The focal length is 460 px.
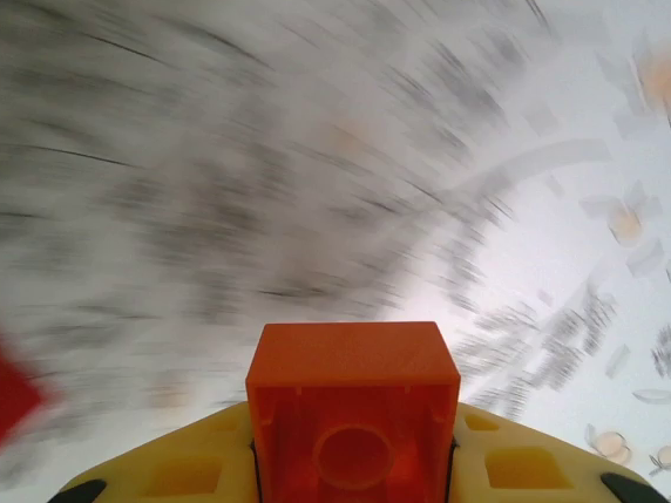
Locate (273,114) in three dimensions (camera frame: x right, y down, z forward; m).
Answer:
(-0.018, -0.040, 0.133)

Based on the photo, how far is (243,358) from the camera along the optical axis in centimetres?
14.6

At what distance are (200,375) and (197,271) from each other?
1.37 inches

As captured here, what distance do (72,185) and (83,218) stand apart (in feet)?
0.033

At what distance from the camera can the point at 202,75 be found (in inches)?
5.18

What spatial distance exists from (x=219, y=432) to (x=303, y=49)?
10.3 centimetres

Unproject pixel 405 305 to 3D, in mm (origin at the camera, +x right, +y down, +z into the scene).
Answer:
(22, 17, 142)

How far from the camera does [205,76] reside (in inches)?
5.18

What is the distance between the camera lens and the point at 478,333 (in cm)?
14.3

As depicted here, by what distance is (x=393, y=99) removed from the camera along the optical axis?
0.132m

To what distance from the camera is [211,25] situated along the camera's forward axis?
0.424 ft

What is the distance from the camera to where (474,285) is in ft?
0.462

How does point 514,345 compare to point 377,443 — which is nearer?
point 377,443

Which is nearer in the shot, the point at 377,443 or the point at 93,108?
the point at 377,443

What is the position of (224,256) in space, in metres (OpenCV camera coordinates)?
(-0.034, 0.001, 0.141)

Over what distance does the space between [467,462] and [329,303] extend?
8.1cm

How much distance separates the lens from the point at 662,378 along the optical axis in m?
0.145

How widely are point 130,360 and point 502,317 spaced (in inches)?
4.72

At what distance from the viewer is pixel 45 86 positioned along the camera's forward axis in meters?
0.133

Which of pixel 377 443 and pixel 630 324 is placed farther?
pixel 630 324

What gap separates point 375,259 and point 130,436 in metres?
0.102
